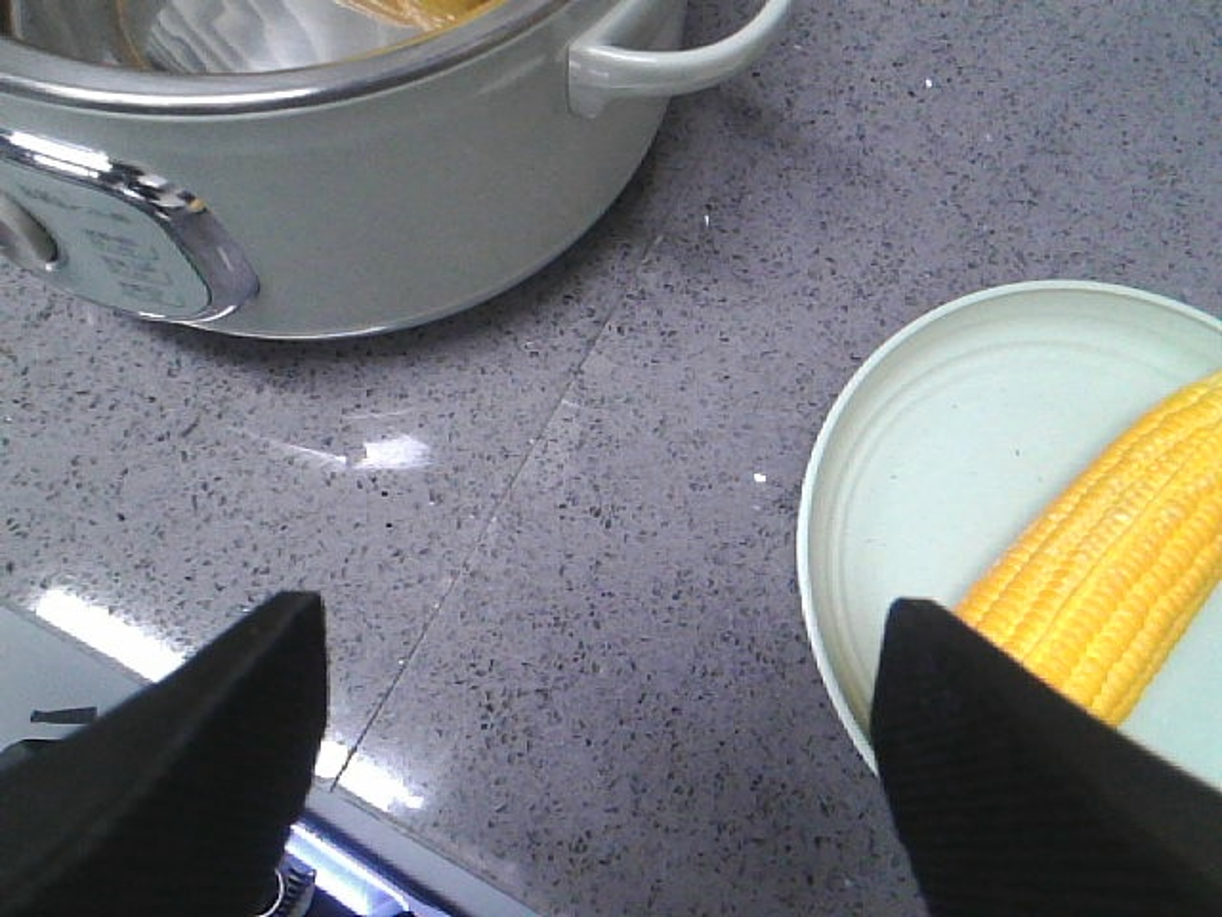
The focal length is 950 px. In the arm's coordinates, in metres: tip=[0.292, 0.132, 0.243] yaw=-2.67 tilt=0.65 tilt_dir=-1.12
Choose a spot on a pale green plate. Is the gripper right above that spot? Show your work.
Pale green plate: pixel (915, 480)
Going straight down, the gripper lands at: (583, 690)
Error right in the picture ≈ 0.109 m
Error up in the picture ≈ 0.069 m
Picture right, in the arm's axes = (cos(yaw), sin(yaw)) = (cos(-2.67), sin(-2.67)) = (-0.891, -0.454)
Picture up, in the arm's axes = (-sin(yaw), cos(yaw)) = (0.454, -0.891)
Move = error right · picture right + error up · picture up = 0.109 · (-0.891, -0.454) + 0.069 · (0.454, -0.891) = (-0.066, -0.111) m
Target = tip + move = (0.292, 0.132) + (-0.066, -0.111) = (0.226, 0.021) m
Length of the move = √((-0.066)² + (-0.111)²) = 0.129 m
Lined up (within 0.02 m)? 0.129 ≥ 0.02, so no
